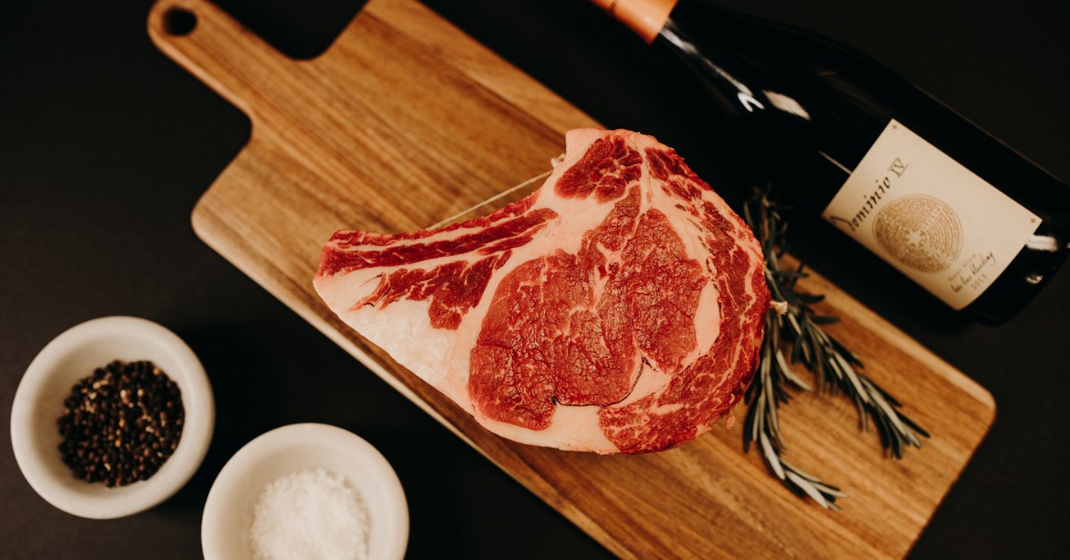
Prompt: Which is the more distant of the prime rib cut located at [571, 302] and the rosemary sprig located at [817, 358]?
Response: The rosemary sprig

